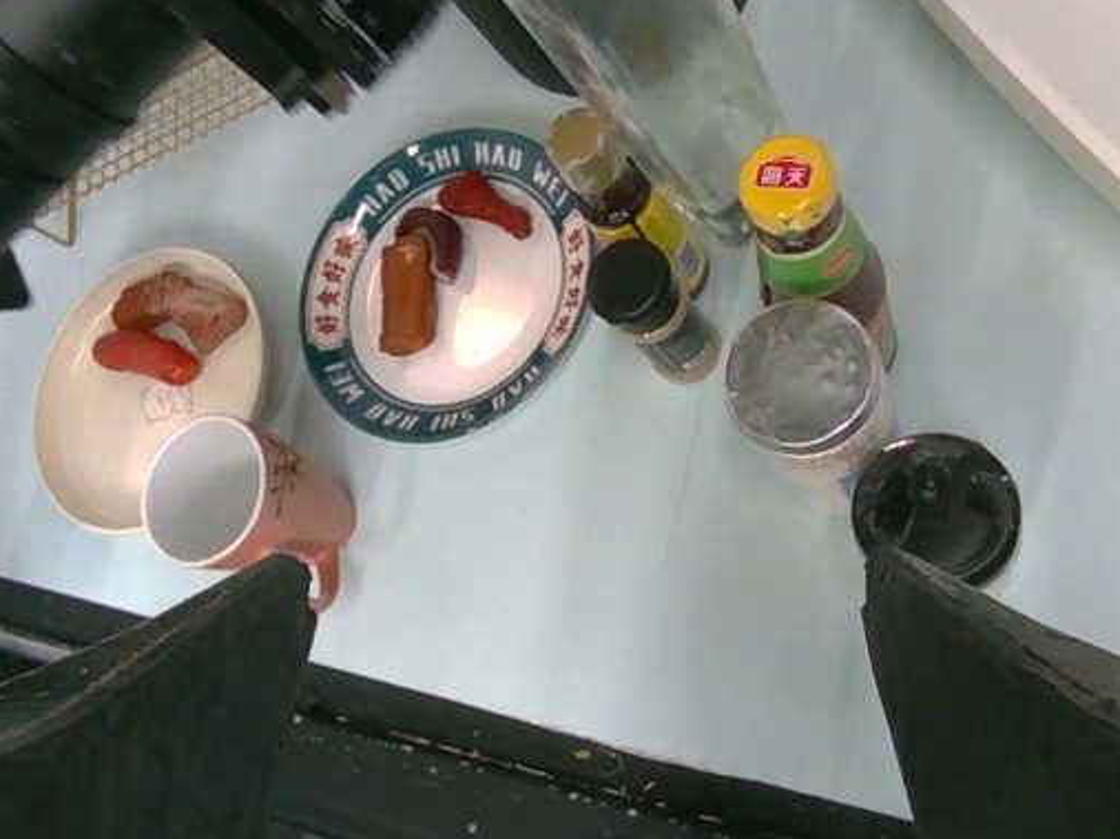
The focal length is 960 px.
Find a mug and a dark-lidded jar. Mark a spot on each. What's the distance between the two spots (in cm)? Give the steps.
Mug: at (244, 503), depth ≈ 53.2 cm
Dark-lidded jar: at (640, 304), depth ≈ 42.6 cm
Gap in the image plane ≈ 23.5 cm
Depth gap = 53.2 - 42.6 = 10.6 cm
Total distance = √(gap in the image plane² + depth gap²) = √(23.5² + 10.6²) = 25.8 cm
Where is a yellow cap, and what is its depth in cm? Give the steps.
Position in the image: (784, 189)
Edges: (745, 207), (832, 164)
Apparent size = √((832 - 745)² + (207 - 164)²) = 97 px
Physical size ≈ 3.2 cm
Distance from the camera = focal length · physical size / apparent size = 960 · 3.2 / 97 = 31.7 cm
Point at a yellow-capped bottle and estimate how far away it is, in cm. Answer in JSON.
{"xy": [629, 209], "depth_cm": 43.8}
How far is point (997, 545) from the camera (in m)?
0.344
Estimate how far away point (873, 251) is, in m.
0.385
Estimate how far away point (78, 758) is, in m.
0.082
